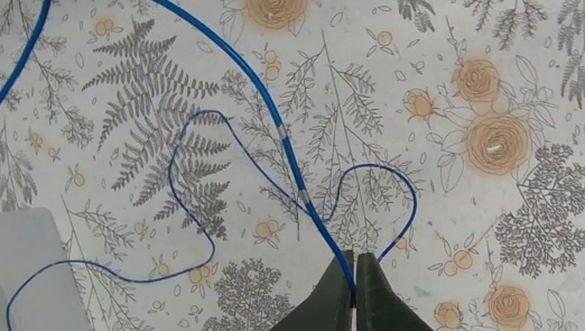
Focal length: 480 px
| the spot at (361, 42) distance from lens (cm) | 31.4 |
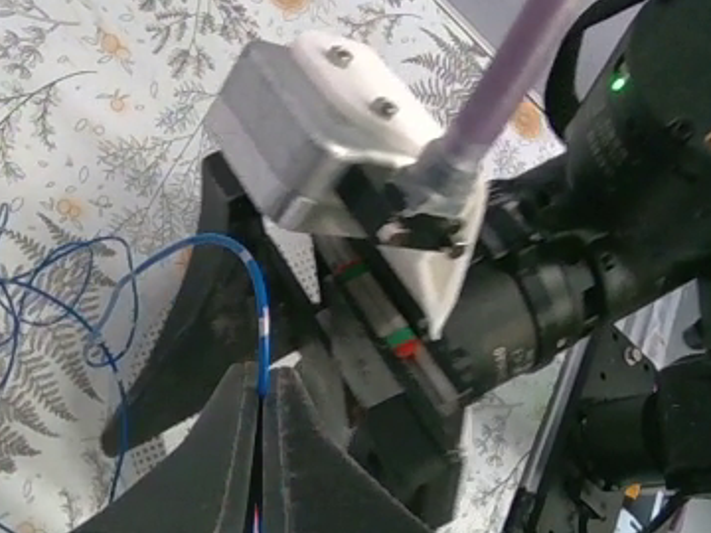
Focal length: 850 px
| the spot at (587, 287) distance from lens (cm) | 26.3 |
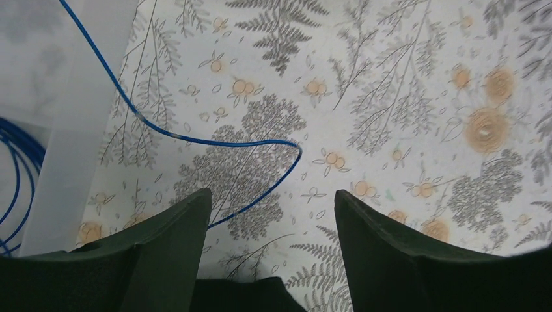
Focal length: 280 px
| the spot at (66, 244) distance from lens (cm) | 20.6 |
